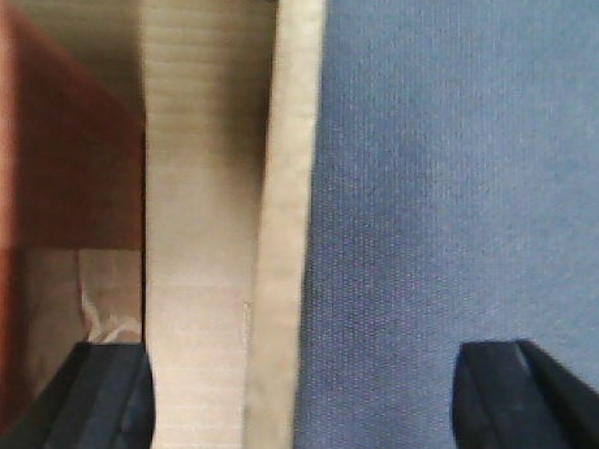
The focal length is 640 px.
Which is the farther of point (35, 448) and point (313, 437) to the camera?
point (313, 437)

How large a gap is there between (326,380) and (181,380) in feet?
0.214

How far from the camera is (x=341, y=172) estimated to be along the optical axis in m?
0.290

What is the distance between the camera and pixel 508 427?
0.086 metres

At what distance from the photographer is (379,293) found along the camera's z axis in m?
0.289

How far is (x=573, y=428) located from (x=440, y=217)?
21.1cm

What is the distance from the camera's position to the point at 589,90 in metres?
0.293

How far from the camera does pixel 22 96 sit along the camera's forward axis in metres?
0.126

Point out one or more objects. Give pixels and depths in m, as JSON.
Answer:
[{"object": "brown cardboard wall", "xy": [285, 246], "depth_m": 0.082}]

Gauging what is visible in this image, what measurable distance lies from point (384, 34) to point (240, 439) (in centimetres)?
18.7

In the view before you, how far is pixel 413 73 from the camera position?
0.292 meters

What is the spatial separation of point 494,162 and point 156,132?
15.0 centimetres

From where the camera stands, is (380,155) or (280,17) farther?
(380,155)

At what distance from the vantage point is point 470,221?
0.953ft

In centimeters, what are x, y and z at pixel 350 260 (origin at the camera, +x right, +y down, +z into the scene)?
(2.3, 1.7, 28.9)

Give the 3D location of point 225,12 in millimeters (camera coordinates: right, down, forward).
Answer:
(-31, -89, 267)

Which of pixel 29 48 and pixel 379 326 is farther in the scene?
pixel 379 326

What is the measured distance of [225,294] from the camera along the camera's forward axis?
0.255 metres
